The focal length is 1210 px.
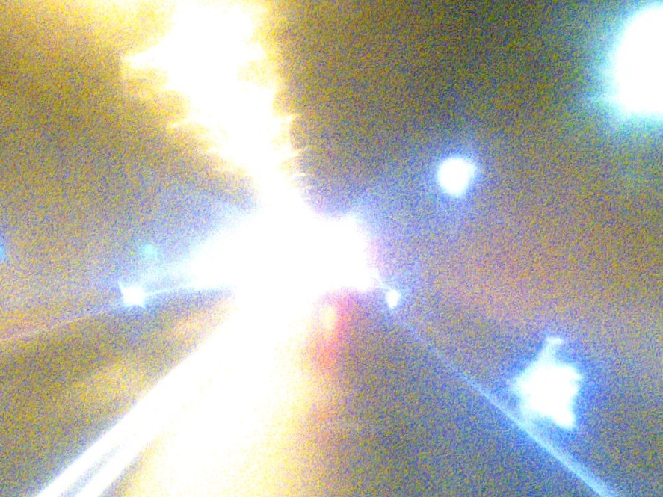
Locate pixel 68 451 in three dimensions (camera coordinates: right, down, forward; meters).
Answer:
(-1.78, 1.31, 8.20)

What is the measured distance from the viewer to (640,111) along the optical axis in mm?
12225

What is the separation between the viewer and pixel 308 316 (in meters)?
37.2

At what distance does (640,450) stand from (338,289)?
28.8 meters

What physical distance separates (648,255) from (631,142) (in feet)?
5.72

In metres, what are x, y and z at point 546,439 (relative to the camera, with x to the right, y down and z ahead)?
(1.78, 1.50, 9.99)

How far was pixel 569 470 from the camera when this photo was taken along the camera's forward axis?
8.76 metres

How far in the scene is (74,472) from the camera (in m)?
8.10

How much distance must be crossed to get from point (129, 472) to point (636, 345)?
270 inches

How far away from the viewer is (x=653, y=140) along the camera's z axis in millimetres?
12976

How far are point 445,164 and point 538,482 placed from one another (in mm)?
20748

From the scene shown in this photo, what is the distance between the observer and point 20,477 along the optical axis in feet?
24.9

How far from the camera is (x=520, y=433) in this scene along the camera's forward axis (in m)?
10.5

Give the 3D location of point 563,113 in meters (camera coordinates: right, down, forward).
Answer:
(3.22, -1.78, 16.71)

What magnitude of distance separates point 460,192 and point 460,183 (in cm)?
136

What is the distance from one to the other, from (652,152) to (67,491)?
25.8ft

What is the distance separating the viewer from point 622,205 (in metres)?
14.2

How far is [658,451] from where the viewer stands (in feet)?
27.7
